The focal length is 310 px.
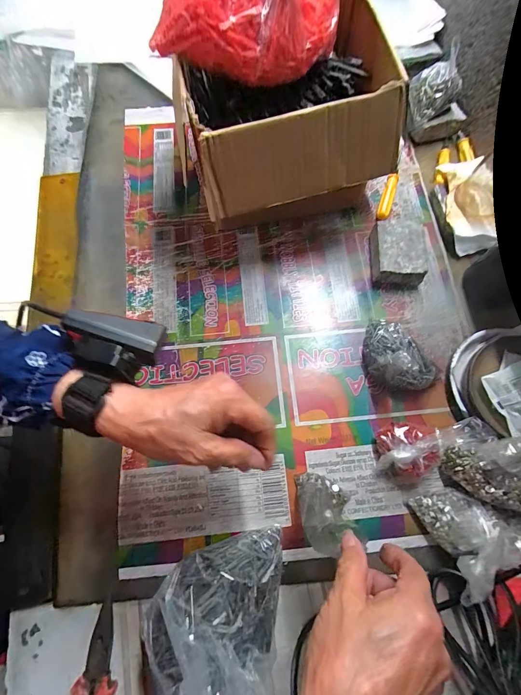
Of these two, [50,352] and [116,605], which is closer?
[50,352]

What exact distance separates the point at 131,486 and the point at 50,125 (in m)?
0.538

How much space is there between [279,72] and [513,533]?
0.505 metres

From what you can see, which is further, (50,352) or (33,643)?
(33,643)

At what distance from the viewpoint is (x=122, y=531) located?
1.047 feet

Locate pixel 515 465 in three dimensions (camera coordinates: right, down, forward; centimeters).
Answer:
(23.2, 10.7, 28.3)

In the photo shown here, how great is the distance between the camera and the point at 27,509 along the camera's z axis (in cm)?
42.9

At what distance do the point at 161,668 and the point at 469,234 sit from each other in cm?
54.5

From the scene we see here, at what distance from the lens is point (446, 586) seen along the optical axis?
303 mm

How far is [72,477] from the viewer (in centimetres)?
33.5

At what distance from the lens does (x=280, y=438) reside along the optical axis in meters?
0.346

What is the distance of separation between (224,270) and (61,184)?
279mm

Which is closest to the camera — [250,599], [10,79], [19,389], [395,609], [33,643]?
[395,609]

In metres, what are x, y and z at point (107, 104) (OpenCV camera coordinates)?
(-0.241, -0.383, 0.490)

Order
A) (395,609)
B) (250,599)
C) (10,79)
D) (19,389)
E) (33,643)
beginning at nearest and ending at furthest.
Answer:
(395,609)
(19,389)
(250,599)
(33,643)
(10,79)

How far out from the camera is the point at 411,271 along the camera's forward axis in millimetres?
375

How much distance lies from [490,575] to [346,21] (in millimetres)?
583

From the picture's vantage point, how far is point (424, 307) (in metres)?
0.391

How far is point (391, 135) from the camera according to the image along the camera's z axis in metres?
0.307

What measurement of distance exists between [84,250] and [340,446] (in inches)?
16.24

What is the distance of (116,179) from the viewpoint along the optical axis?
450 millimetres

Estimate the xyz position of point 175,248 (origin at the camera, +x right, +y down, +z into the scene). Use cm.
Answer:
(-11.4, -13.2, 41.6)

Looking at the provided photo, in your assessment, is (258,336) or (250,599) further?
(258,336)
